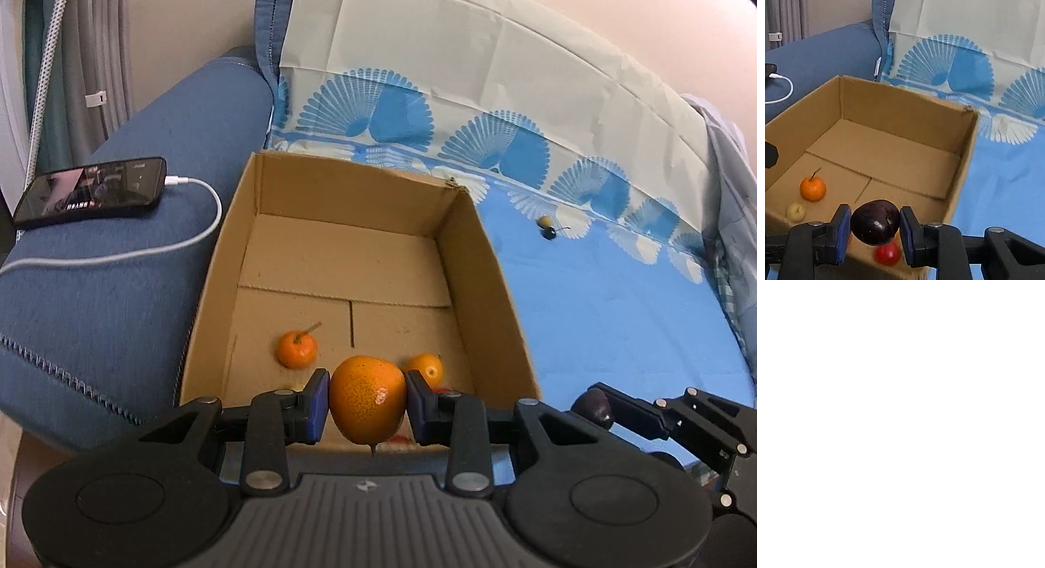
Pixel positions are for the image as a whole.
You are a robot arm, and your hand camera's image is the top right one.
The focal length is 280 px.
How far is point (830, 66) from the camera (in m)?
0.588
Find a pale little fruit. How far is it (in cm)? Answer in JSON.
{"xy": [795, 212], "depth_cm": 36.8}
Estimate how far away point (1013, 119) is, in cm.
67.3
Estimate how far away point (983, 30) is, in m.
0.643
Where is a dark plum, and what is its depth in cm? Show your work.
Pixel: (876, 222)
Edge pixels: (875, 200), (875, 246)
Size in pixels = 246 − 200 = 46 px
Real size ≈ 2.4 cm
Depth = focal length × real size / size in pixels = 280 × 2.4 / 46 = 14.6 cm
